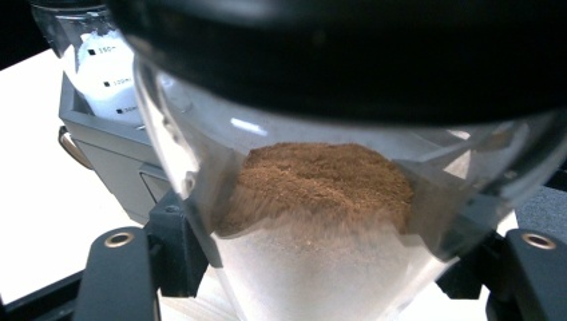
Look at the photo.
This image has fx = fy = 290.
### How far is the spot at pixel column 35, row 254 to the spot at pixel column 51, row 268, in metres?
Going straight from the spot at pixel column 35, row 254 to the spot at pixel column 51, row 268 covers 0.024 m.

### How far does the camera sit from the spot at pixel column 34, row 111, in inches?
From the viewpoint of this photo, the spot at pixel column 34, row 111 is 15.9 in away.

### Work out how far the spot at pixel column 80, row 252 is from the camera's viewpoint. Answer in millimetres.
From where the picture was taken, the spot at pixel column 80, row 252 is about 259 mm away.

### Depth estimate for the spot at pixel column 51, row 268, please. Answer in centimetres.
In camera coordinates, the spot at pixel column 51, row 268 has a depth of 24.7 cm.

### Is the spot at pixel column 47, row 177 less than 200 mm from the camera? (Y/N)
N

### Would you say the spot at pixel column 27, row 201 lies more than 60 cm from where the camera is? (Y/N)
N

